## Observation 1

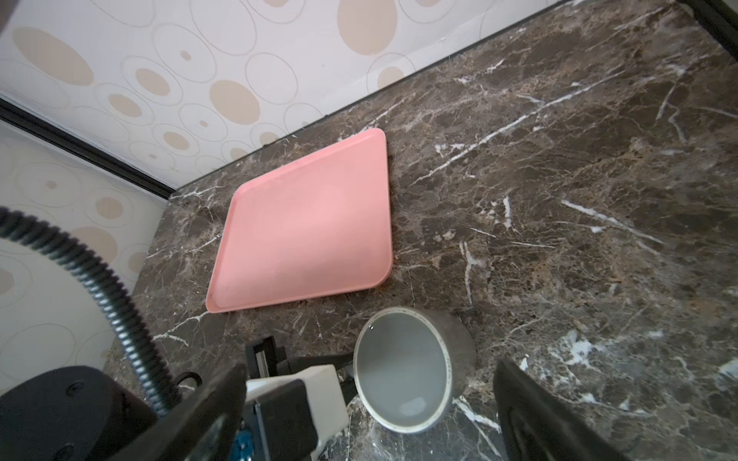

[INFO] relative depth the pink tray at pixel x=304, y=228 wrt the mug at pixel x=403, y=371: 260 millimeters
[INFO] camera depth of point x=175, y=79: 534 millimeters
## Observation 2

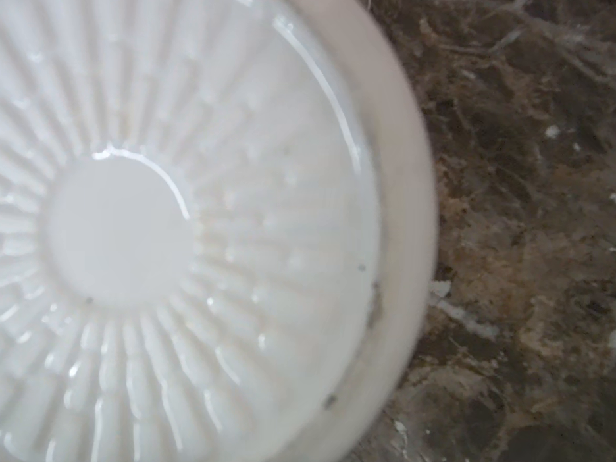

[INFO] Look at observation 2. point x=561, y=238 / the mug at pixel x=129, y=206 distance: 148 millimeters
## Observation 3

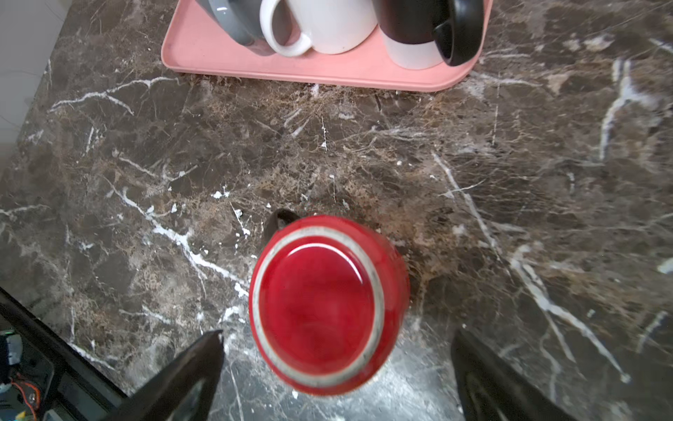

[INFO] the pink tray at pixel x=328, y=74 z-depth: 236 millimeters
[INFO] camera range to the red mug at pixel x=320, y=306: 116 millimeters
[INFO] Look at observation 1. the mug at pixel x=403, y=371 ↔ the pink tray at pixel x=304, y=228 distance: 310 millimeters
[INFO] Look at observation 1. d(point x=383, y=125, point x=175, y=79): 450 millimeters
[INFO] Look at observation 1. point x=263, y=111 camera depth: 600 millimeters
